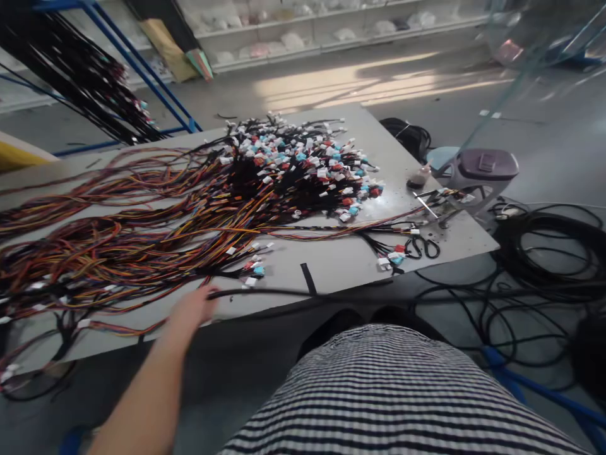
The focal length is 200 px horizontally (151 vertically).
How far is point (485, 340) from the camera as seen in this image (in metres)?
1.02

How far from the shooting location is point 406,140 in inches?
61.62

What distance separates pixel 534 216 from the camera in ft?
4.08

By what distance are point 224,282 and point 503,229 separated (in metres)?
1.80

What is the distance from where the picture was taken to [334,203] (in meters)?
0.72

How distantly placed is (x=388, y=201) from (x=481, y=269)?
1107 millimetres

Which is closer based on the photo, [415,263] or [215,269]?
[415,263]

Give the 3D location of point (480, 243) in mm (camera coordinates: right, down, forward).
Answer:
(566, 68, 576)

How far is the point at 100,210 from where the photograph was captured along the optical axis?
2.815 ft

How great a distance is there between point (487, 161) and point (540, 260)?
95.6 cm

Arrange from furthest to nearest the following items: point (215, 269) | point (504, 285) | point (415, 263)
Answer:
1. point (504, 285)
2. point (215, 269)
3. point (415, 263)

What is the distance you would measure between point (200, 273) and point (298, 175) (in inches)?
21.31

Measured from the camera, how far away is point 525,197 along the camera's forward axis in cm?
138.4

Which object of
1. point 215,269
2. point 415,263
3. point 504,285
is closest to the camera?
point 415,263

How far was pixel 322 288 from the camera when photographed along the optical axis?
601 mm

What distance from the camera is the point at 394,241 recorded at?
624 mm

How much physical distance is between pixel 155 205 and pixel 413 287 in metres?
1.47

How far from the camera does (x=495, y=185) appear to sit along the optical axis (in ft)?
3.56

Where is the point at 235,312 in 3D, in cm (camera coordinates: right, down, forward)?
(-20.6, 35.0, 64.0)

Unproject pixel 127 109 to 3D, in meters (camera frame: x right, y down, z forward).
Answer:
(-1.124, -1.007, 1.428)

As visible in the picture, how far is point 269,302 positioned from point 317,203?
0.46m
